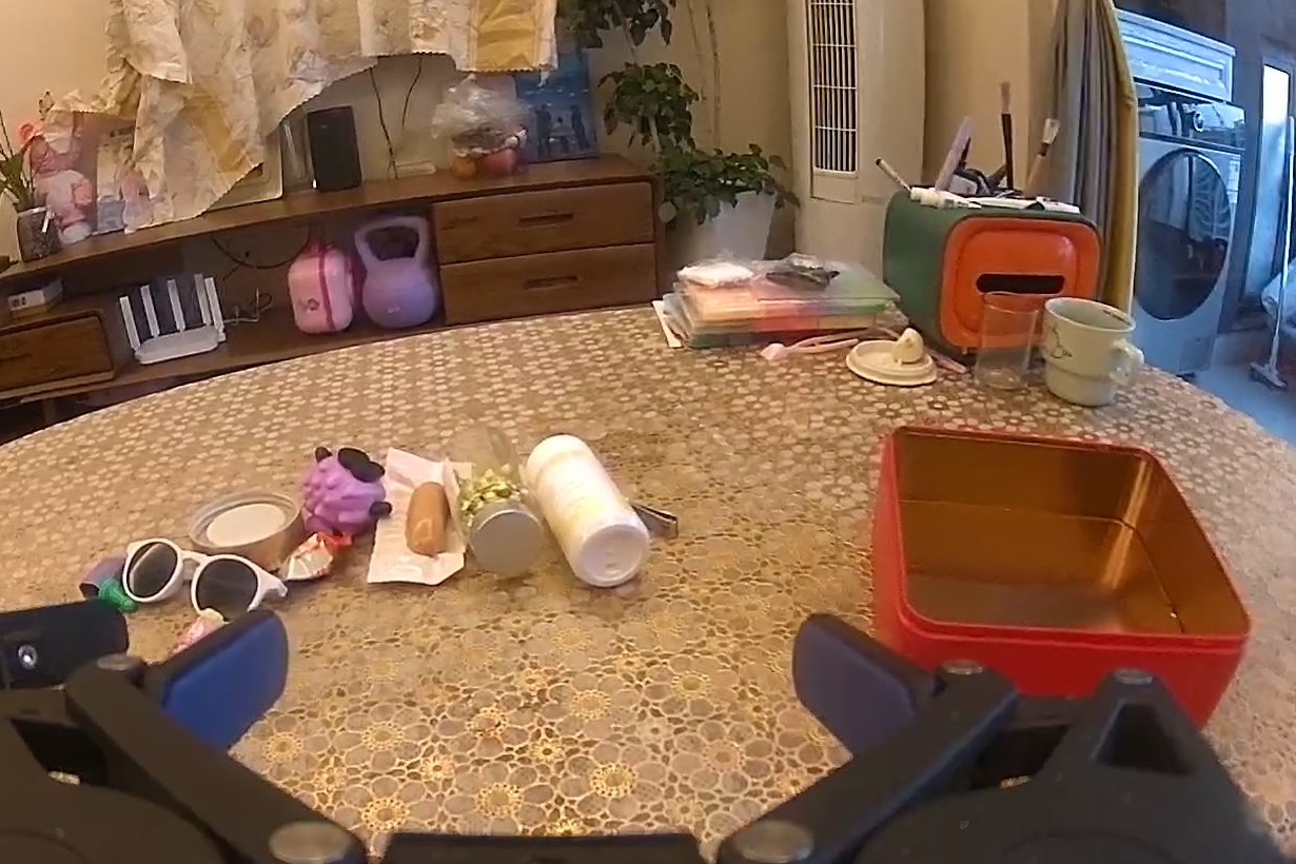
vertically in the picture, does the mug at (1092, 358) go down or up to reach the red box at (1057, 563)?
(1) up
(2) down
2

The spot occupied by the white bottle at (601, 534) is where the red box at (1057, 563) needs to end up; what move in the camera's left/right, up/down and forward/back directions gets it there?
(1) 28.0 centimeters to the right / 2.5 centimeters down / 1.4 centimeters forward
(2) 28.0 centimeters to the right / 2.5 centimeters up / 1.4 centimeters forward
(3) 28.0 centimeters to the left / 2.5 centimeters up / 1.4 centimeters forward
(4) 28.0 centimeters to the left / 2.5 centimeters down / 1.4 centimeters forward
3

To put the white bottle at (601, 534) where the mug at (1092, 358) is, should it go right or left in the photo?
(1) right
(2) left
1

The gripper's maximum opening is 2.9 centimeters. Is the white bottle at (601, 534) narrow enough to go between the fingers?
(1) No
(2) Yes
1

